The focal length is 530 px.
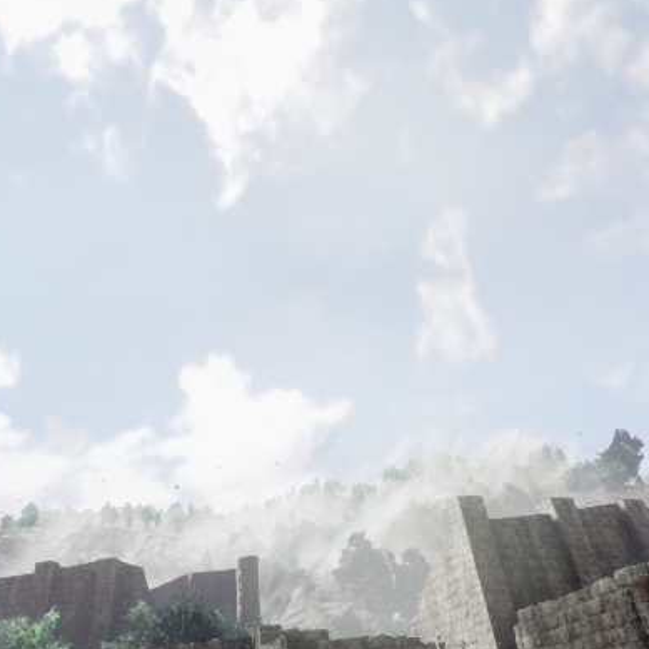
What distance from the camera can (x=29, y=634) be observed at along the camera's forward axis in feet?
100

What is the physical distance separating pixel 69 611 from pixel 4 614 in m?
4.25

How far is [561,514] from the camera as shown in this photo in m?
26.4

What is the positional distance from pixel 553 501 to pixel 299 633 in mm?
13598

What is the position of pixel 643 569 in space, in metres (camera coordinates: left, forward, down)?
(-8.81, 15.25, 6.71)

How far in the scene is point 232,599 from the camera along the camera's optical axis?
48452mm

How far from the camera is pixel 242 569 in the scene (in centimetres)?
4510

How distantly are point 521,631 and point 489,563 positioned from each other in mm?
3622

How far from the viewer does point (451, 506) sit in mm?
25997

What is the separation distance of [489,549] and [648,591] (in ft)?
34.1

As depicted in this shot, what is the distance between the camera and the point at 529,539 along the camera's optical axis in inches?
1009

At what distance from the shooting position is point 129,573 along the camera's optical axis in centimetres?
4028

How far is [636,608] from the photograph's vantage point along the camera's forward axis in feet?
51.0

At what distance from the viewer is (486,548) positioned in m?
24.5

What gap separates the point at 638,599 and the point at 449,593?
42.4 ft

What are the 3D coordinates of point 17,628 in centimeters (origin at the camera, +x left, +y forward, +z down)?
(1686, 3100, 1658)

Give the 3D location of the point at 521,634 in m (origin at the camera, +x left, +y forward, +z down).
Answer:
(-7.27, 20.57, 11.33)

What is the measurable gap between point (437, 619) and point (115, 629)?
77.5ft
